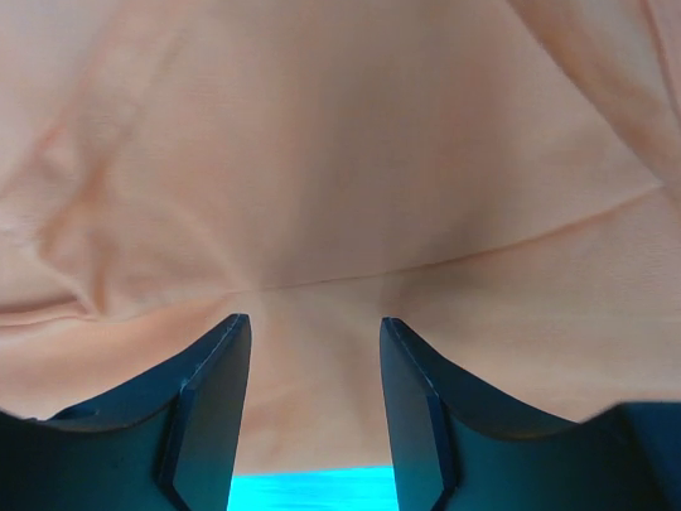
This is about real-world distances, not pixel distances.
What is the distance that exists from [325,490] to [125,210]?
139 mm

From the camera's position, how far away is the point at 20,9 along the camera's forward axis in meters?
0.157

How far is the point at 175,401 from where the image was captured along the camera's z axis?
79mm

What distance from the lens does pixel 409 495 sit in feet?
0.324

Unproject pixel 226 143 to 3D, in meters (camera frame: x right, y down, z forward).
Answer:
(-0.036, -0.035, 0.155)

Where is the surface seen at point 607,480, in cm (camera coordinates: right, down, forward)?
(2.0, 1.7, 3.8)

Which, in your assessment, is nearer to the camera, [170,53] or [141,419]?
[141,419]

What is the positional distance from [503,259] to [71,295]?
0.170 m

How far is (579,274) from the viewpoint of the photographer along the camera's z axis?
141 millimetres

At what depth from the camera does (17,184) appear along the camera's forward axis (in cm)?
18.6

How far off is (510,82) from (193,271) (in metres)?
0.120

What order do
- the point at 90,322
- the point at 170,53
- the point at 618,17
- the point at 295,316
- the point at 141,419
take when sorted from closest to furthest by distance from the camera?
1. the point at 141,419
2. the point at 618,17
3. the point at 170,53
4. the point at 295,316
5. the point at 90,322

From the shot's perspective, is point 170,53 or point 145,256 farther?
point 145,256

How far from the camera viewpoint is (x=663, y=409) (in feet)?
0.117

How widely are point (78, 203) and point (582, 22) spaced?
171 mm

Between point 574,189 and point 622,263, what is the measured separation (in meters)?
0.025

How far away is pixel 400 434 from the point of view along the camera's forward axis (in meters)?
0.109

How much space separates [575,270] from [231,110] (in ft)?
0.364

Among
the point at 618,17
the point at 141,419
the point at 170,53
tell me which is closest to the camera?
the point at 141,419

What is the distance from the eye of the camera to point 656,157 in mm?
125

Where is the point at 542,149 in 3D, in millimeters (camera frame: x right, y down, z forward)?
(53, -28, 131)

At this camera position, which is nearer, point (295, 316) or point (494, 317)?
point (494, 317)

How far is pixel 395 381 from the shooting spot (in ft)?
0.384
